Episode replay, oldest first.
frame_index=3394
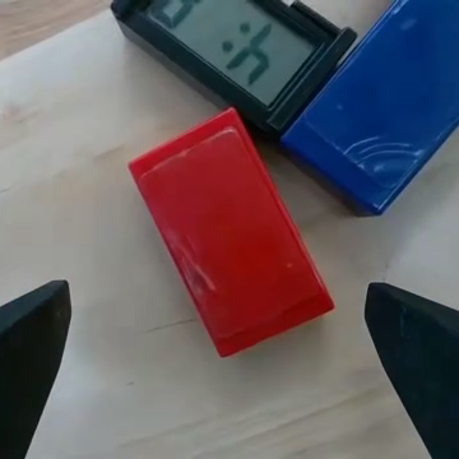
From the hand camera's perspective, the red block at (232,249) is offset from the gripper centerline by 1.3 cm up.
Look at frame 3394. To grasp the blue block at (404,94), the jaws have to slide right.
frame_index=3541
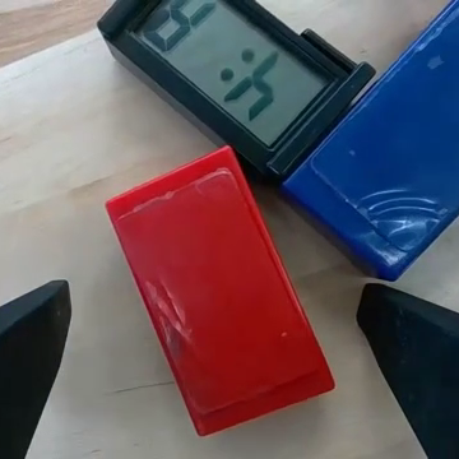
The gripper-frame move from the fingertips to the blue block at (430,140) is 4.5 cm right, 4.4 cm up and 0.6 cm back.
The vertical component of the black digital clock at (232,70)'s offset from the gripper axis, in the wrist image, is 5.8 cm up.
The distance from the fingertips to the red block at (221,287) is 1.7 cm.
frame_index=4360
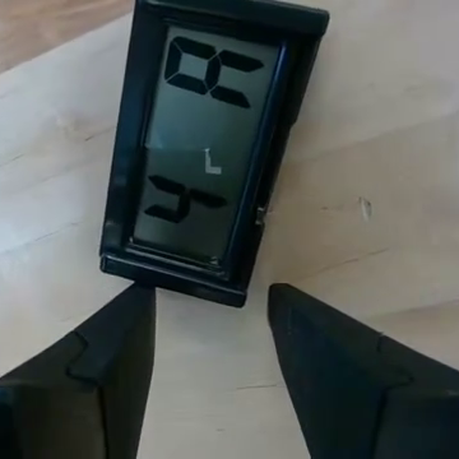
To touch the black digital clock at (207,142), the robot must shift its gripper 0.4 cm left, 4.5 cm up and 1.9 cm back.
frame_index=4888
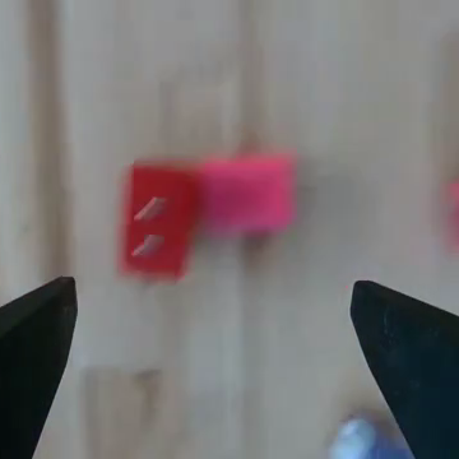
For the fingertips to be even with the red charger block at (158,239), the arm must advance 5.3 cm.
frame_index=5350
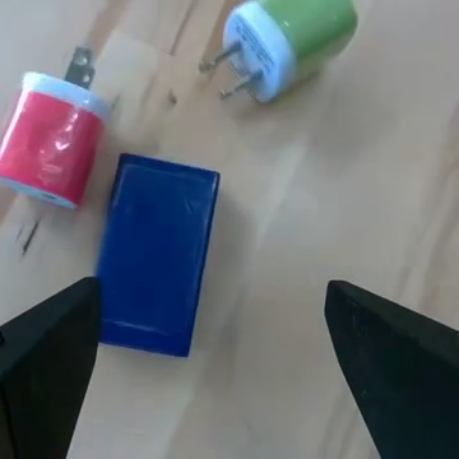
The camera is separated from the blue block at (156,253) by 13.1 cm.
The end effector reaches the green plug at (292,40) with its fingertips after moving 2.6 cm right, 6.8 cm up and 4.7 cm forward.
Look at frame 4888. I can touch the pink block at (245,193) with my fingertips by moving 1.9 cm right, 1.1 cm up and 7.6 cm forward.
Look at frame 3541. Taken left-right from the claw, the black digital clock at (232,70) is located 0.3 cm right.
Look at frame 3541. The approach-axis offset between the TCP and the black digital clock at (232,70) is 1.1 cm.
